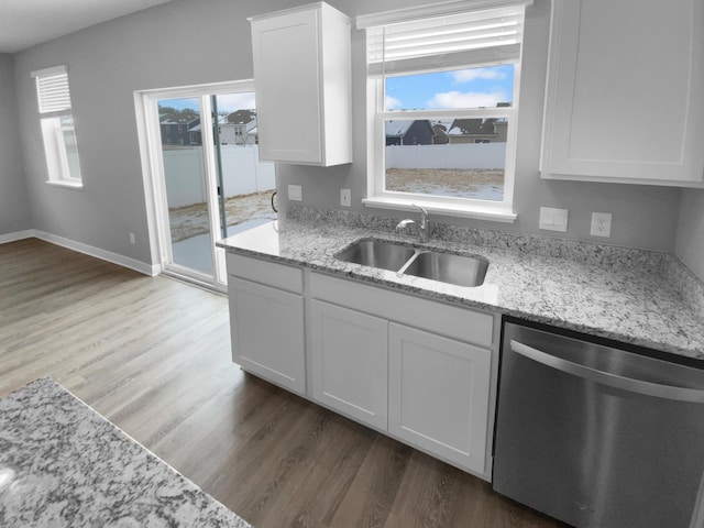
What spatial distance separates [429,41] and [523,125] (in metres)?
0.70

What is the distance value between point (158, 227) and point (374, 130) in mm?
2875

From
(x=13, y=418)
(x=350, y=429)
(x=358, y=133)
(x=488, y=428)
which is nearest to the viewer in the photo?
(x=13, y=418)

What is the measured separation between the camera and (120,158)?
4.54 meters

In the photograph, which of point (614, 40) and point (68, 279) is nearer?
point (614, 40)

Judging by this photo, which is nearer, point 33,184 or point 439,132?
point 439,132

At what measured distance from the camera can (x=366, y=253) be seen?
2.59 meters

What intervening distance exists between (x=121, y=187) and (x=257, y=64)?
2815mm

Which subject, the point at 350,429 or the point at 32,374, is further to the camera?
the point at 32,374

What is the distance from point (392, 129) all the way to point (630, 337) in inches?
71.4

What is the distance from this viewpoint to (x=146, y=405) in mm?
2525

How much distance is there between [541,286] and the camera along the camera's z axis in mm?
1838

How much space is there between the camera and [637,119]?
1609mm

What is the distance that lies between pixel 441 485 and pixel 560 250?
127 cm

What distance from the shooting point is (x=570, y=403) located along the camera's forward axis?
5.10 feet

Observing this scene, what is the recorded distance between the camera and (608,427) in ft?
4.93

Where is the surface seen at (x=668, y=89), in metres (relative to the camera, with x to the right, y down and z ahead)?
(1.12, -0.62, 1.54)

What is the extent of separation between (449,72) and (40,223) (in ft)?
20.3

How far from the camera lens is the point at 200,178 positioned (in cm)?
405

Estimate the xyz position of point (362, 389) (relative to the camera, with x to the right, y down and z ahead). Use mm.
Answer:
(53, 633, 2186)

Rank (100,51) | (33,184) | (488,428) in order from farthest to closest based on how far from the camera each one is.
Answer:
(33,184) > (100,51) > (488,428)

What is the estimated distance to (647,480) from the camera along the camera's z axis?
4.84 ft

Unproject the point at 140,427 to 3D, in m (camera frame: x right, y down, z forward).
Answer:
(-1.14, 0.88, 2.34)
